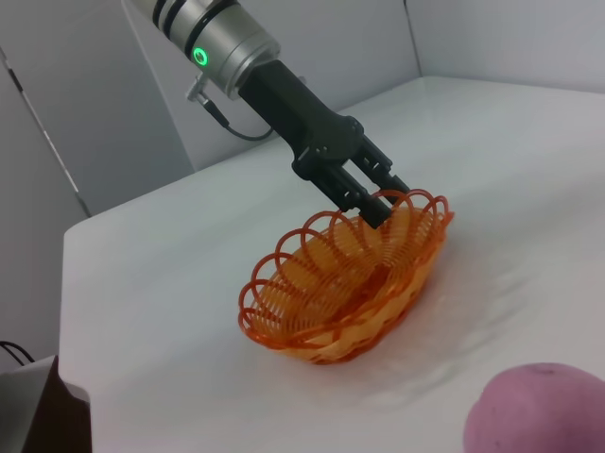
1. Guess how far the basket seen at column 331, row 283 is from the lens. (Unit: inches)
about 16.4 in
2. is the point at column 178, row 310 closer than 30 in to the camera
yes
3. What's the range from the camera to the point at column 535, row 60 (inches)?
about 26.8 in
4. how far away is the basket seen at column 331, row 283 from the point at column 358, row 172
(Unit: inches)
about 9.6 in
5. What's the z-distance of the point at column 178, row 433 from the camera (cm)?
about 34.0 cm
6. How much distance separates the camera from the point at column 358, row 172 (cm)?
about 63.3 cm
